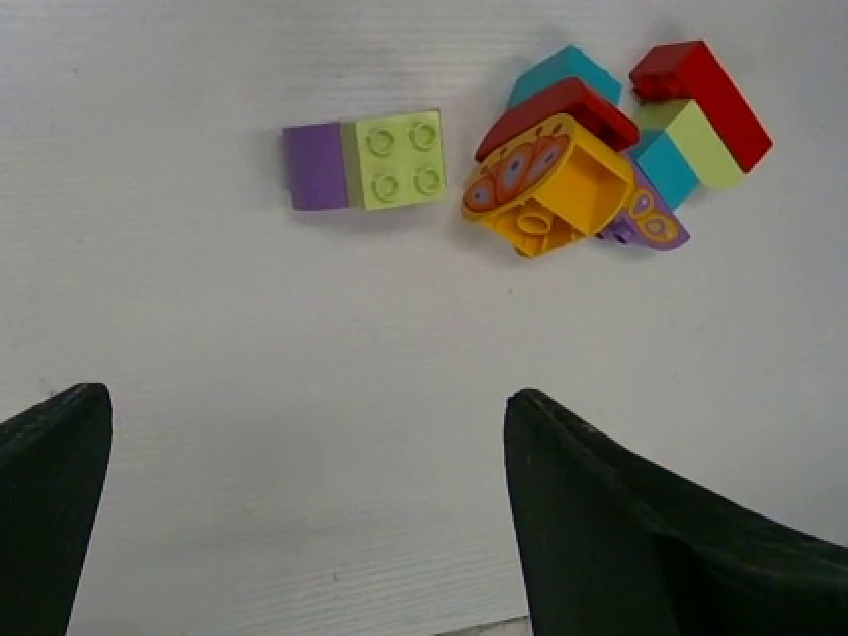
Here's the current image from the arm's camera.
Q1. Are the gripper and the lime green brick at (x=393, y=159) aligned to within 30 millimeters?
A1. No.

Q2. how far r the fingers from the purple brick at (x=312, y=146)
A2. 163 millimeters.

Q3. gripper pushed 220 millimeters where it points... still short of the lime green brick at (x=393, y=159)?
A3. No.

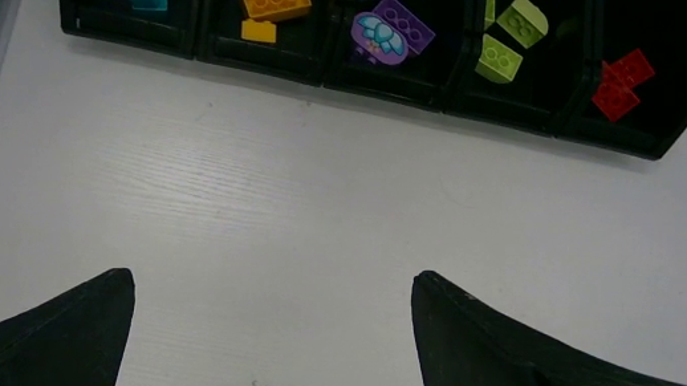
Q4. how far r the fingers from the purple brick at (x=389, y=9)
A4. 442 millimeters.

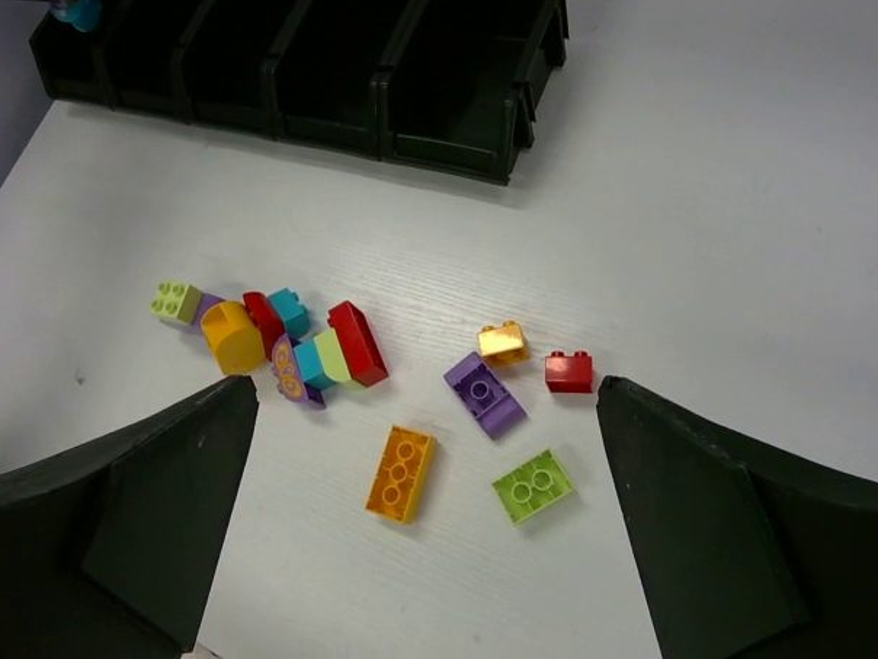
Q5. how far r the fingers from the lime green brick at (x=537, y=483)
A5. 267 millimeters.

